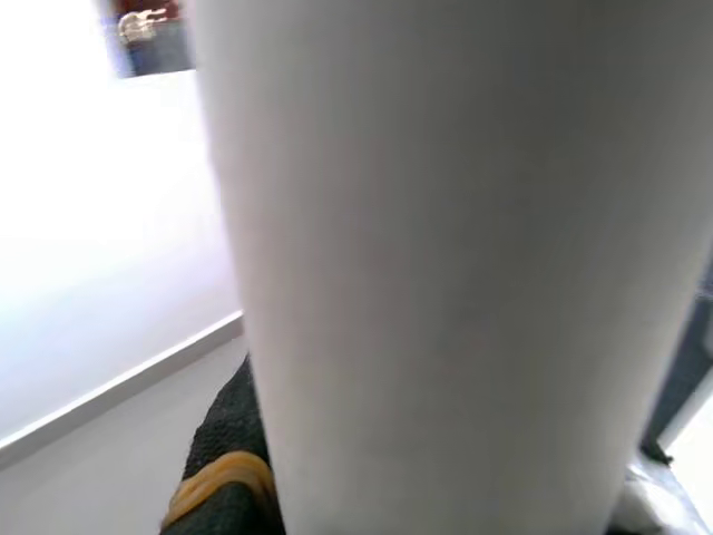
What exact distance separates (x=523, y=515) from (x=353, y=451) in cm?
2.7

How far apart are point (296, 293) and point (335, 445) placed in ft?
0.074

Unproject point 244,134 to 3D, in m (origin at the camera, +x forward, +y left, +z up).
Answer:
(0.053, 0.013, 0.015)

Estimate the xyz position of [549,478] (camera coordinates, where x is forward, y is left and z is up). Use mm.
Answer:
(62, -27, -30)

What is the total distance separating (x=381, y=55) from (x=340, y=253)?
0.88 inches

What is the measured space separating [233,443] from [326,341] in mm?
29

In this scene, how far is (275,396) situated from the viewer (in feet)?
0.212

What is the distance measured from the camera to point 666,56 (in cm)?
4.6

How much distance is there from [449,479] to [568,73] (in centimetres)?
5.2

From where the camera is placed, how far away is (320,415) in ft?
0.200

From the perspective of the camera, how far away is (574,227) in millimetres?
50

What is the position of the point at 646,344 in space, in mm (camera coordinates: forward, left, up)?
(57, -37, -11)

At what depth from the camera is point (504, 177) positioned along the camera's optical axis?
4.6 cm

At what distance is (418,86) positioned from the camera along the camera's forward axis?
48 mm

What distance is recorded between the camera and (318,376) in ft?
0.192

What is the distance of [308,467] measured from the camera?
6.5 cm

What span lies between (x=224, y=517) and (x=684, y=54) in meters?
0.081

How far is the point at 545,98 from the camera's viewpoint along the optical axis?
0.046m
